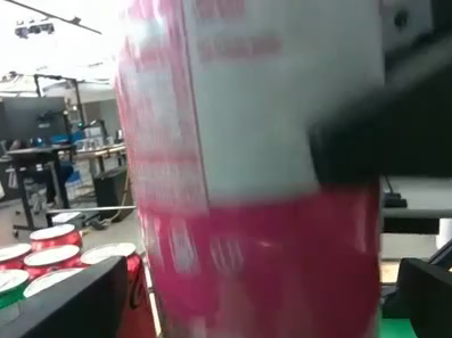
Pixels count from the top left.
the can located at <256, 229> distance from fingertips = 38 mm
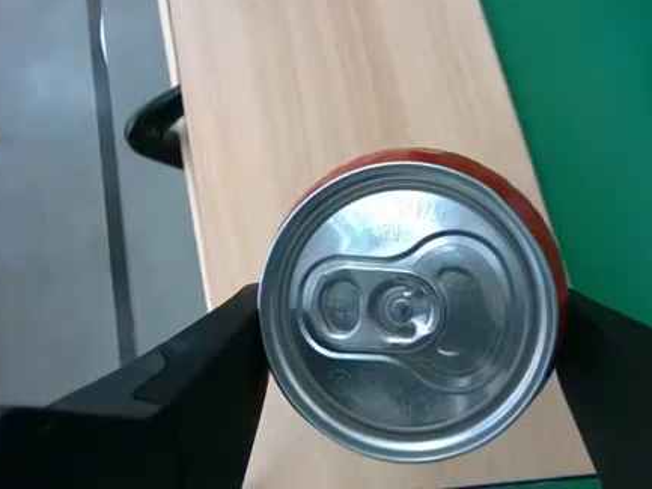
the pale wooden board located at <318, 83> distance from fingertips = 203 mm
